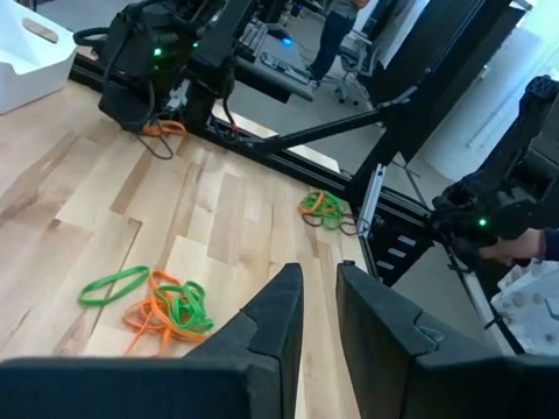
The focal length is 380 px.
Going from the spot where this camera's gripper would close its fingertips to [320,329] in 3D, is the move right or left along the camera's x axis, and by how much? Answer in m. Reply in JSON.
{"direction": "right", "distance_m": 0.041}

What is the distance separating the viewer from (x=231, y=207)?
59.2 cm

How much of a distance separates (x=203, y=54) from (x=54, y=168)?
0.291 m

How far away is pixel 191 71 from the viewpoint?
64.0cm

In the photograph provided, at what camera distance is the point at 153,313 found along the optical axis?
0.380m

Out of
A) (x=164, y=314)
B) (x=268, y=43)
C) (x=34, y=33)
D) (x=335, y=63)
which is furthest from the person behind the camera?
(x=335, y=63)

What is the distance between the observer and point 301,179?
2.543 ft

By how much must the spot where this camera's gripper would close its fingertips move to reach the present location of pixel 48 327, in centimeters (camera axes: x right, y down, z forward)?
(-21.3, 8.3, 21.9)

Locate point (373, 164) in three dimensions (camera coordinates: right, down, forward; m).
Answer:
(0.190, -0.091, 0.764)

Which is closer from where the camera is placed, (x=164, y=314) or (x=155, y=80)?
(x=164, y=314)

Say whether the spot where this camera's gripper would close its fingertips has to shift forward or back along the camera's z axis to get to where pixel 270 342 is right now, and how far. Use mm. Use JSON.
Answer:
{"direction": "back", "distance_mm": 47}

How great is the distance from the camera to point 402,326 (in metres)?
0.068

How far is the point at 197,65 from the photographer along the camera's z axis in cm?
62.6

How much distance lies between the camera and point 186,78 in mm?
662

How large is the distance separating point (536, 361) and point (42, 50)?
750mm

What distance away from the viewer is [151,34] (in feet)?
1.459

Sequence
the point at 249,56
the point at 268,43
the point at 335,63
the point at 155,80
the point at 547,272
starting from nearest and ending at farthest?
the point at 155,80
the point at 249,56
the point at 268,43
the point at 547,272
the point at 335,63

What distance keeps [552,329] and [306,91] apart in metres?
1.995

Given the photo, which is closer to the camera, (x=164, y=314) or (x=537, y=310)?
(x=164, y=314)

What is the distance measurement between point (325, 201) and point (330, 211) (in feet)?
0.072

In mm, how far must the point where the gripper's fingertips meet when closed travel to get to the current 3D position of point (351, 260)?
546

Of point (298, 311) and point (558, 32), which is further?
point (558, 32)

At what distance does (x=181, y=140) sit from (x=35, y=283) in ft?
1.243

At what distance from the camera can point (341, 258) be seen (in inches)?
24.86

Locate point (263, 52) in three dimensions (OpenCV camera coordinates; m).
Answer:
(-0.046, -0.462, 1.116)

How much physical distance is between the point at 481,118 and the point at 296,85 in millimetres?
3922

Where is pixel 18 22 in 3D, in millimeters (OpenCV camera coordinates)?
(-408, -292, 593)
